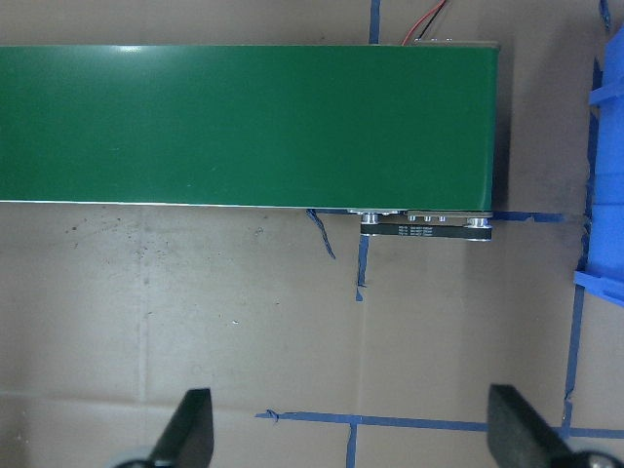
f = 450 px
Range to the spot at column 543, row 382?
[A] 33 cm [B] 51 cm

[B] 51 cm

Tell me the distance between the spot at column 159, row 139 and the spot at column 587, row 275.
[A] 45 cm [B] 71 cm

[A] 45 cm

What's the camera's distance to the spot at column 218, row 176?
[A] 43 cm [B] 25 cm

[A] 43 cm

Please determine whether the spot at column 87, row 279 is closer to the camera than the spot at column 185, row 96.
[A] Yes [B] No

[B] No

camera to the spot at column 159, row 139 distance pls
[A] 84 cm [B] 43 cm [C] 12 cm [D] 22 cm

[B] 43 cm

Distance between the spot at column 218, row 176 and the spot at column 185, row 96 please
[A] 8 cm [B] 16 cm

[A] 8 cm

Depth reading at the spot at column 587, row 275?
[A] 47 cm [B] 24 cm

[A] 47 cm

